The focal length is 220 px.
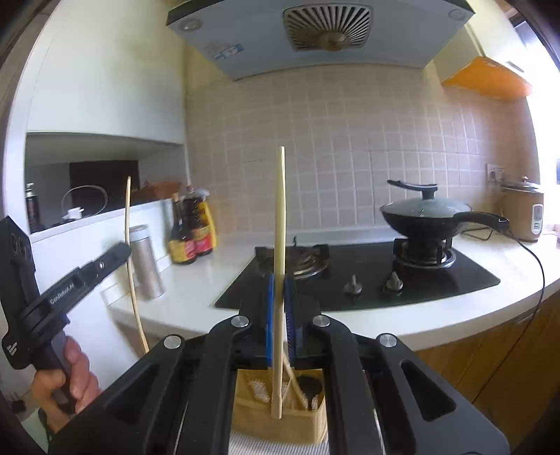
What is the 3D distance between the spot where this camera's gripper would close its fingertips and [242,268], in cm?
56.4

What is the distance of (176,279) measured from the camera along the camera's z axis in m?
0.622

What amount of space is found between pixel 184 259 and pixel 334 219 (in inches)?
23.96

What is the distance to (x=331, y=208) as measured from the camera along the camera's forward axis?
85.2cm

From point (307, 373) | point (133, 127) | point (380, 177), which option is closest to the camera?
point (307, 373)

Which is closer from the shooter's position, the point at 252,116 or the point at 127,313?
the point at 127,313

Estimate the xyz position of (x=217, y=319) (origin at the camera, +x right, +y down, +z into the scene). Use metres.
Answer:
(-0.128, 0.191, 0.406)

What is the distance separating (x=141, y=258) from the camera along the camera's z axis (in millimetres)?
461

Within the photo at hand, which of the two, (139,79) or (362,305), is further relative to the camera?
(139,79)

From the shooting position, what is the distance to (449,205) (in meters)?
0.443

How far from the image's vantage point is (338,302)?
421 mm

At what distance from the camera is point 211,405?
4.0cm

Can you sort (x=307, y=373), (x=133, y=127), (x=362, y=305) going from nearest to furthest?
(x=307, y=373), (x=362, y=305), (x=133, y=127)

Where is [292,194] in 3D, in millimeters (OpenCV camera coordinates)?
(55, -136, 870)

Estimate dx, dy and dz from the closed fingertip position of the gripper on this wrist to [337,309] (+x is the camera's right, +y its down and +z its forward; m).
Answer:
(0.116, 0.127, 0.268)

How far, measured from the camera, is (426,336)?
0.914 feet

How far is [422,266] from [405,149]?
1.682 ft

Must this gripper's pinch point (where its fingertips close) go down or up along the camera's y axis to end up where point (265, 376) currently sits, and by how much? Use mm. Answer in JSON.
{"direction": "down", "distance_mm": 175}

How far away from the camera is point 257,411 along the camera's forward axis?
0.178 meters

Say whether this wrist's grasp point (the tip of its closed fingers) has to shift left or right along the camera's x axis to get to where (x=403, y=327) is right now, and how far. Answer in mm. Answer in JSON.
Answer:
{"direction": "right", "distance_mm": 218}

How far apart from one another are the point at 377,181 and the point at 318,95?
1.404 feet

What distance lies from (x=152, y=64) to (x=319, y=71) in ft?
2.341

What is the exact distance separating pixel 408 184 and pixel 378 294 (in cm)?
30.1

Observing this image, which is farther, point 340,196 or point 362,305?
point 340,196

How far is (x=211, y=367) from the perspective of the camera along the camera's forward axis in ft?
0.178

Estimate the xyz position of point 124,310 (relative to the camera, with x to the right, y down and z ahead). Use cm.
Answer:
(-40.5, 21.8, 42.5)

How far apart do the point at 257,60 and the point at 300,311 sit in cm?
91.3
